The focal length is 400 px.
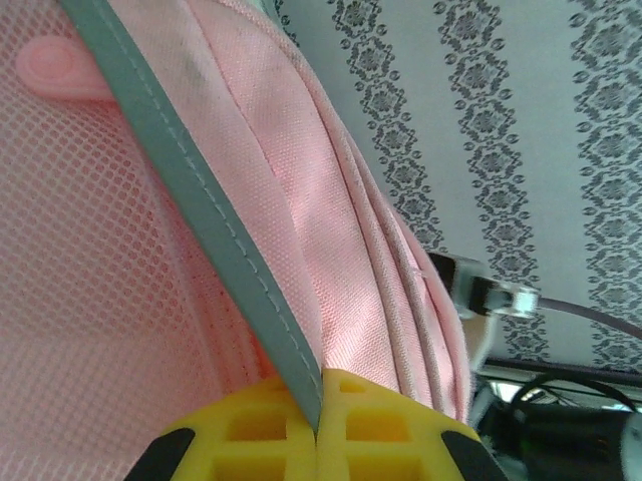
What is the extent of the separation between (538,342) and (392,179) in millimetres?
393

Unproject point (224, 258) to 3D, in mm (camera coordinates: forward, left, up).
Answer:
(74, 17, -3)

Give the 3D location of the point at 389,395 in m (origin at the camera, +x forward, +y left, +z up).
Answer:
(0.076, -0.015, -0.029)

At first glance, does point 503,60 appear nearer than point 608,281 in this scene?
Yes

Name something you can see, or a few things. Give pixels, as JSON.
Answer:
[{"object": "mesh pocket", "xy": [90, 251]}, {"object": "student bag", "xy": [331, 251]}]

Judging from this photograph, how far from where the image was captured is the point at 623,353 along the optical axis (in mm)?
627

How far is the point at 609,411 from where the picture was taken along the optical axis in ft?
0.758

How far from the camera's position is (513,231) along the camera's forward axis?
0.590m

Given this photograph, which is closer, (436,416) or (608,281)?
(436,416)

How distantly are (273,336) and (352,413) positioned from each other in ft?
0.065

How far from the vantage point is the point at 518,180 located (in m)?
0.542

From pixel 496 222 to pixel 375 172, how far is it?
0.201 meters

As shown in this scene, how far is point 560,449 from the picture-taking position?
23.2 centimetres

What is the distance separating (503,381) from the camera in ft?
2.305

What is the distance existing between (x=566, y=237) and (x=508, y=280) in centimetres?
11.9

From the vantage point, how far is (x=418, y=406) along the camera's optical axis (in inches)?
2.83

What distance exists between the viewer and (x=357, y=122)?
0.607m

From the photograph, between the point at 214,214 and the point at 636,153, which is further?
the point at 636,153
